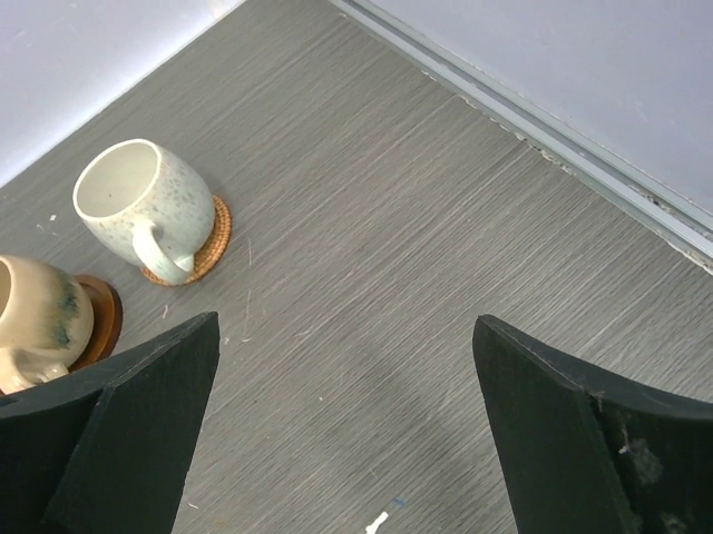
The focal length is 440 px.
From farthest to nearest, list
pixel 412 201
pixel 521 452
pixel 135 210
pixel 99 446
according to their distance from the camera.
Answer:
pixel 412 201 → pixel 135 210 → pixel 521 452 → pixel 99 446

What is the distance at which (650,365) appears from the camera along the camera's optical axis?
0.890 feet

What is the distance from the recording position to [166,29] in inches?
20.99

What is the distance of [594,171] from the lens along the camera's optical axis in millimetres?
330

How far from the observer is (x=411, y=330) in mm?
319

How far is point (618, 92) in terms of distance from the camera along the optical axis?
12.16 inches

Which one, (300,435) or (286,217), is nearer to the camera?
(300,435)

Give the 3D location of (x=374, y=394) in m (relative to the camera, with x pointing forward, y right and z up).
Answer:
(0.308, 0.017, -0.086)

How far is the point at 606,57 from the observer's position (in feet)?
0.976

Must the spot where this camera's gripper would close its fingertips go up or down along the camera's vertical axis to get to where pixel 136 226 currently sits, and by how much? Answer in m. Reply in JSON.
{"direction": "up", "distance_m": 0.051}

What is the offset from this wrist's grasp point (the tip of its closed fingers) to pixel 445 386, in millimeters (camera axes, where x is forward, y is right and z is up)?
(148, 67, -60)

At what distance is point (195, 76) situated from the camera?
50.0 cm

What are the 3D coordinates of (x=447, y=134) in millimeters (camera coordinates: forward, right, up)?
(378, 84, 120)

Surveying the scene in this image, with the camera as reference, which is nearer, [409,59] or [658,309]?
[658,309]

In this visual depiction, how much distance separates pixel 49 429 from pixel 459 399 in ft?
0.859

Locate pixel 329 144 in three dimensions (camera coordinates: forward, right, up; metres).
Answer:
(0.408, -0.020, 0.120)

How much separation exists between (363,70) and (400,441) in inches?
13.59

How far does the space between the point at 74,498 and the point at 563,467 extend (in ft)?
0.296

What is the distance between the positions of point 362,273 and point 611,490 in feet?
0.919

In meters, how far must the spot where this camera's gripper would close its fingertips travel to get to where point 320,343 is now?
0.188

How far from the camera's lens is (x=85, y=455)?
7.6cm

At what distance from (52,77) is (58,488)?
0.583 metres

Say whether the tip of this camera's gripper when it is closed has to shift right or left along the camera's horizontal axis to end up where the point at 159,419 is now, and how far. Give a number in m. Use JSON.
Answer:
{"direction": "left", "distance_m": 0.044}

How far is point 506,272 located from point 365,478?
174 millimetres

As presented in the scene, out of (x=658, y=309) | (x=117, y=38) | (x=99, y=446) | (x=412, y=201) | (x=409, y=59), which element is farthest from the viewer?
(x=117, y=38)

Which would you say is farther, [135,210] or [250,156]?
[250,156]

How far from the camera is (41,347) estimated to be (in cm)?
32.2
